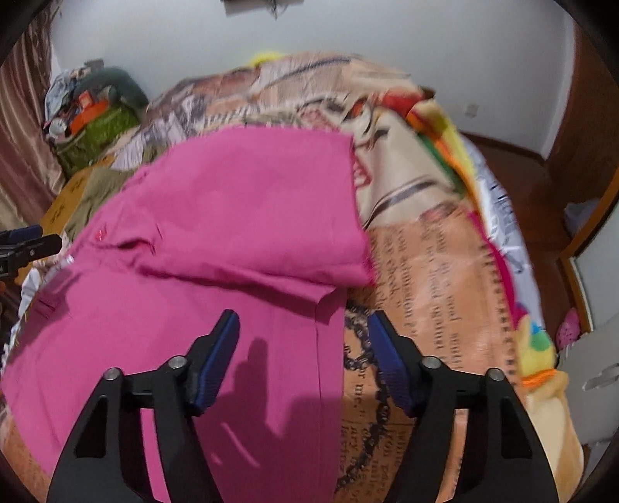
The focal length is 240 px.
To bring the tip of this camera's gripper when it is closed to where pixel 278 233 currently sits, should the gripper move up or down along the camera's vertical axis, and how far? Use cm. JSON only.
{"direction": "up", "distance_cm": 5.4}

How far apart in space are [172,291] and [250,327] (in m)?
0.068

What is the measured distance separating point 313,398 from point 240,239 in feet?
0.402

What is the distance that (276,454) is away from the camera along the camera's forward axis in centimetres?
9.9

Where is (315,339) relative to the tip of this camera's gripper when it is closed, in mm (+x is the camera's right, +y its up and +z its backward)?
(8, -21, -30)

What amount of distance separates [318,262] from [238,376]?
0.088 metres

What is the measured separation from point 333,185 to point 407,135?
0.351ft

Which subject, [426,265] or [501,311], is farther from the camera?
[426,265]

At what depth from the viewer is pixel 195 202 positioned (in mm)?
205

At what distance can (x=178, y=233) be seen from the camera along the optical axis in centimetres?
18.9

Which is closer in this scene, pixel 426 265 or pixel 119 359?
pixel 119 359

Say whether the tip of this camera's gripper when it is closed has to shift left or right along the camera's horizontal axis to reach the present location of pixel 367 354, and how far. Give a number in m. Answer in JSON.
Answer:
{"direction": "right", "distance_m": 0.046}

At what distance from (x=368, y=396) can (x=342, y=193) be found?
17.3 cm

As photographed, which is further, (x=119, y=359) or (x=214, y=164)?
(x=214, y=164)

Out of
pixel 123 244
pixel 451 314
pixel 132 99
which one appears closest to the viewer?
pixel 451 314

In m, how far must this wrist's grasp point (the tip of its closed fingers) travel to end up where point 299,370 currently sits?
0.037

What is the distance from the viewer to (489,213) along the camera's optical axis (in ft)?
0.682

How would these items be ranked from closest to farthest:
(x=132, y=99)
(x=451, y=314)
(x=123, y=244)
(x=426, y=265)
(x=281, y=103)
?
1. (x=451, y=314)
2. (x=426, y=265)
3. (x=123, y=244)
4. (x=281, y=103)
5. (x=132, y=99)

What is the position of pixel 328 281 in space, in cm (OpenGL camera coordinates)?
(1.7, -1.6, -15.4)

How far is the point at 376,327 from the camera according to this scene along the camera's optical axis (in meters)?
0.100

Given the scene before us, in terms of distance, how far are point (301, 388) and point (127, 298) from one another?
5.73 inches

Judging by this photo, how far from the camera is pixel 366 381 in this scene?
5.64 inches

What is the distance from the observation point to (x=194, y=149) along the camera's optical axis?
0.245 metres

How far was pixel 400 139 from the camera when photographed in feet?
0.688

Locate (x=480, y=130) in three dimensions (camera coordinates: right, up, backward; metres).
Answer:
(1.242, 0.877, -1.145)

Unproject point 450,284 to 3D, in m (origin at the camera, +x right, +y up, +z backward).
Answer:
(0.111, -0.020, -0.153)

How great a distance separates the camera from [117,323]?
0.428 ft
